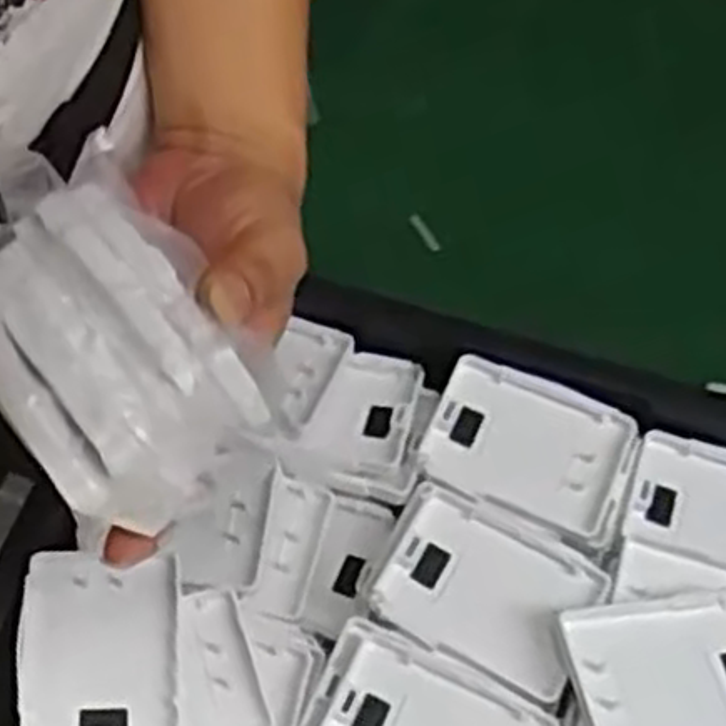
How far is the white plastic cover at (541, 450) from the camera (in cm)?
55.2
